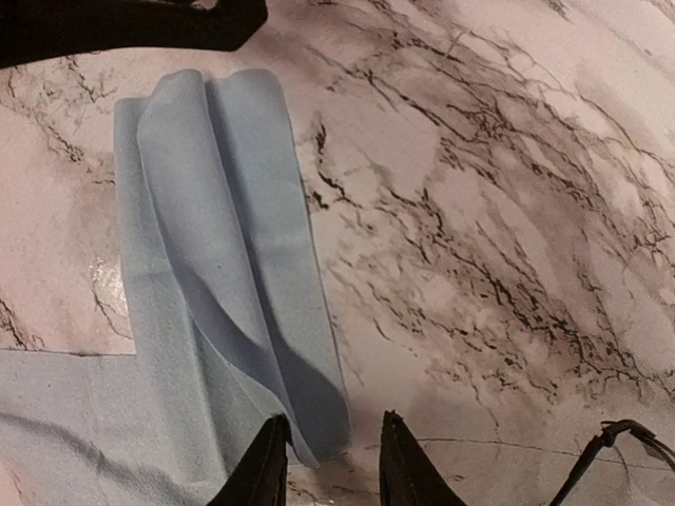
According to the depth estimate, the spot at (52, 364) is 10.7 cm from the camera.
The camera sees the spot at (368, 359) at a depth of 10.6 cm.
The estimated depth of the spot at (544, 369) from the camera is 10.4 cm.
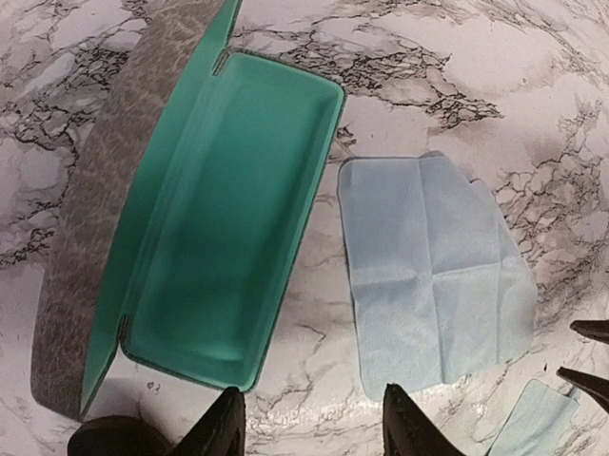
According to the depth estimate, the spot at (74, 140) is 14.0 cm from the camera.
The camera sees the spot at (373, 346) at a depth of 16.2 cm.
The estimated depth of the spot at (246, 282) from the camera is 15.1 cm.
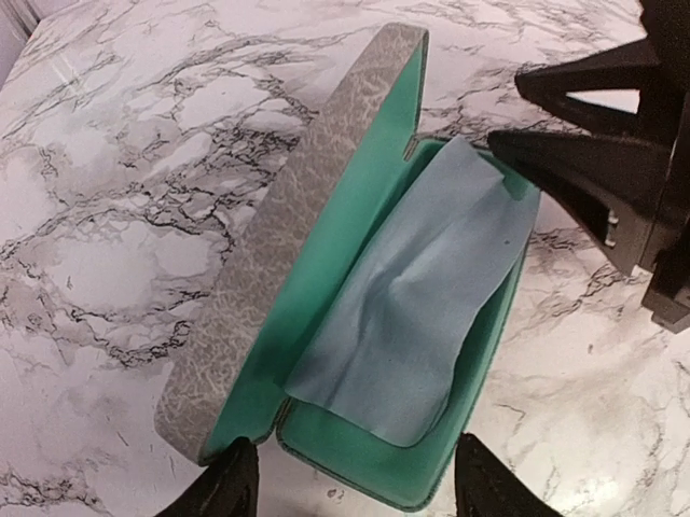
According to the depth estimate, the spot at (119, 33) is 23.5 cm from the camera.
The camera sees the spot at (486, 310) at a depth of 14.5 cm.
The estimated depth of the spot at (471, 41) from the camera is 22.5 cm.
